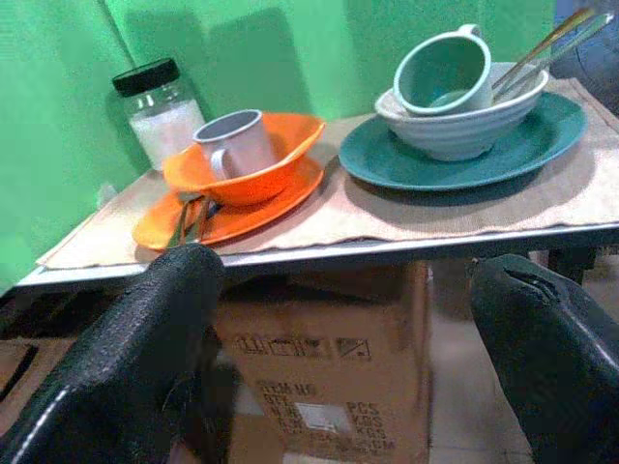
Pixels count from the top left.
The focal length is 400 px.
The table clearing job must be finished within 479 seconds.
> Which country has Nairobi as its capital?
Kenya
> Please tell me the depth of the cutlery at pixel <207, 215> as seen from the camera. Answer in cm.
42cm
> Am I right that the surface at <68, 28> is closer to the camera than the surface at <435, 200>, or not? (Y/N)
N
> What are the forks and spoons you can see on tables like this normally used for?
They are used for eating or serving food.
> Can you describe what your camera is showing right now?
A table with a cloth holds stacked orange dishes with a cup, a teal plate with a white bowl, a mug and utensils, and a clear jar with a lid, while a cardboard box sits below and two dark gripper fingers frame the view.
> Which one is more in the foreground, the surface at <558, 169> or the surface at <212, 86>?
the surface at <558, 169>
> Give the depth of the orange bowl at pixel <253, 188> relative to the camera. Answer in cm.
38cm
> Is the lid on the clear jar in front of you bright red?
No, the lid on the clear jar is black.
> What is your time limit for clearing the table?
479 seconds
